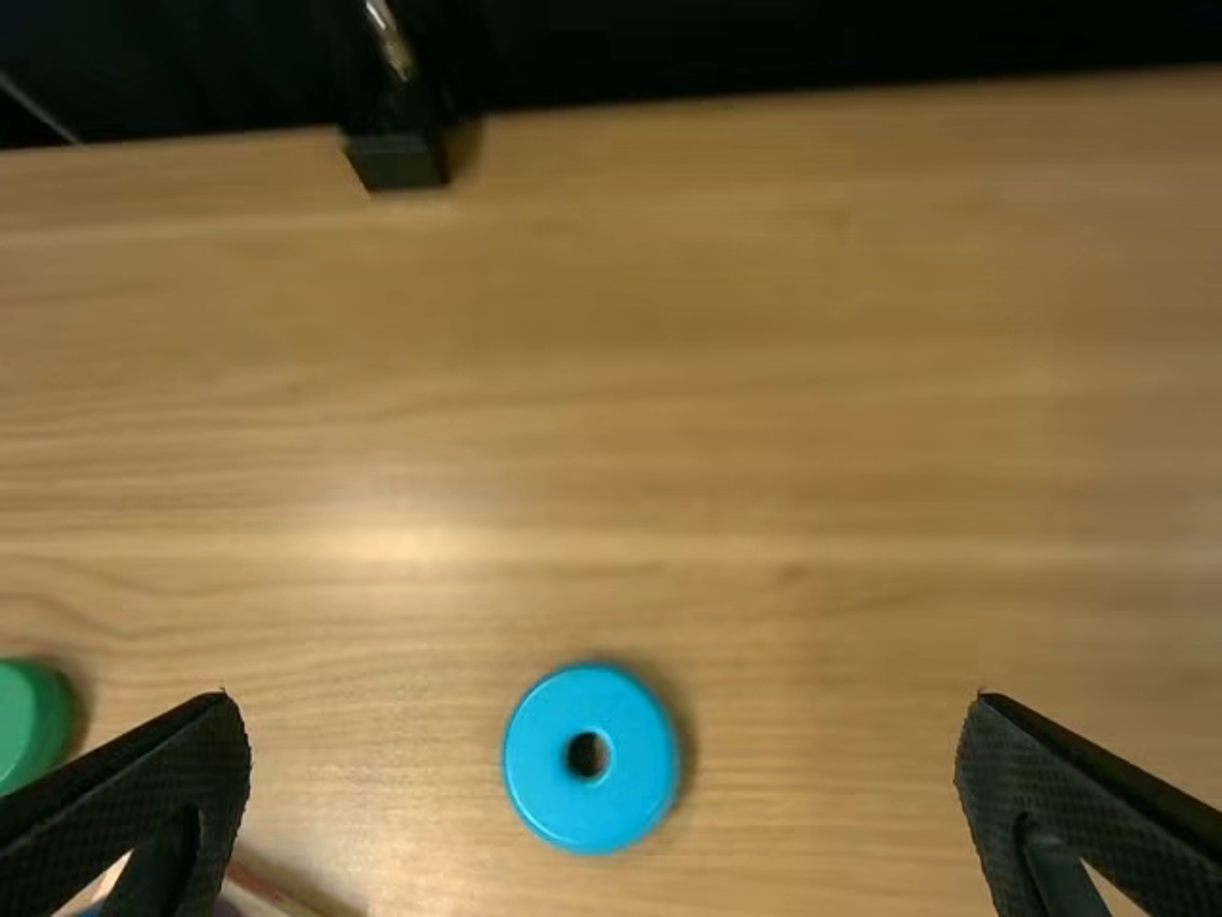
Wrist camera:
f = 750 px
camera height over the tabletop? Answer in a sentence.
The camera is at 28.7cm.
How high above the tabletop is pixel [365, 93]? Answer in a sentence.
Its height is 3.3cm.
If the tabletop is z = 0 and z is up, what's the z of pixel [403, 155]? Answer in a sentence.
It's 2.3cm up.
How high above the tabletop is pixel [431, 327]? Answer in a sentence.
Its height is 0.0cm.
